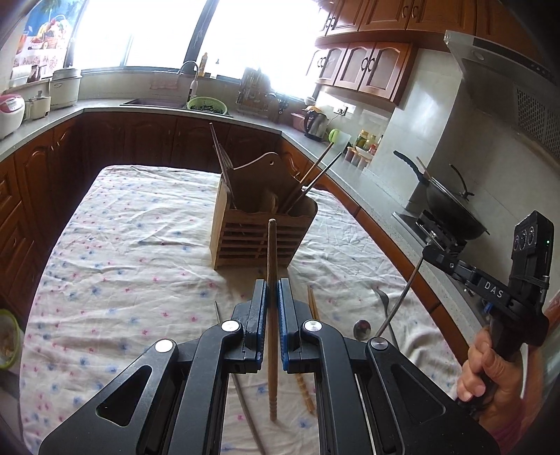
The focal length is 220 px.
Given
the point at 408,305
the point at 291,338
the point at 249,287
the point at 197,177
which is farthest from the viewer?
the point at 197,177

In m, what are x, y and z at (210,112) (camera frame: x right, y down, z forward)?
(-0.411, -0.813, 1.304)

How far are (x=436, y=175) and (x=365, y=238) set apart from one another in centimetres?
58.6

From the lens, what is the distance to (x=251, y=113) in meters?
1.605

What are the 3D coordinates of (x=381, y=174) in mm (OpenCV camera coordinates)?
(590, -290, 1008)

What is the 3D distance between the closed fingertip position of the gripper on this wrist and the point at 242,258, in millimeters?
223

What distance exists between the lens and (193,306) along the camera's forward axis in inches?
10.76

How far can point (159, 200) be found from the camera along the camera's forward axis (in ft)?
1.434

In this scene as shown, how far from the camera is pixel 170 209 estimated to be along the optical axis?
1.386ft

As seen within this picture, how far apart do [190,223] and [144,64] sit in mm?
1991

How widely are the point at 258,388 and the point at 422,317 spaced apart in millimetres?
415

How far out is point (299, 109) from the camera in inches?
71.01

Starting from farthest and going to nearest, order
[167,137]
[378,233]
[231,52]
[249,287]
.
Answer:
[231,52] > [167,137] > [378,233] > [249,287]

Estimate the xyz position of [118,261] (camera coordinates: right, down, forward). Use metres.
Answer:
(-0.238, 0.050, 0.277)

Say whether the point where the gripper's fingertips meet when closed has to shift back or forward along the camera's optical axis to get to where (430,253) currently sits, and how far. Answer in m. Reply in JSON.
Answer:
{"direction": "forward", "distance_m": 0.049}

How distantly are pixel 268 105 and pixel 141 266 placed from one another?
1.713 m

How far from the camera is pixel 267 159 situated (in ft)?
1.057

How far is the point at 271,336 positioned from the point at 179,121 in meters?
1.404

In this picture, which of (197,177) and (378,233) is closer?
(197,177)

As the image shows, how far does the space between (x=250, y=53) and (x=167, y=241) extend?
2033 millimetres

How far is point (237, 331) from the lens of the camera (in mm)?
70

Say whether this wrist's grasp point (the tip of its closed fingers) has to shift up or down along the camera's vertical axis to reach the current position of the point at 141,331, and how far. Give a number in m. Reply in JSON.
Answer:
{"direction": "down", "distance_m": 0.092}

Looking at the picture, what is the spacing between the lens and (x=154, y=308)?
24.6cm

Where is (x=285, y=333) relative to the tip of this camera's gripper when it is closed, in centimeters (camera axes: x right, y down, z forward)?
(0.6, 0.2, -6.0)

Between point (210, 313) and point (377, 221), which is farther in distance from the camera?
point (377, 221)

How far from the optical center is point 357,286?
41.5 centimetres

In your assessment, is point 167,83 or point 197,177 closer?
point 197,177
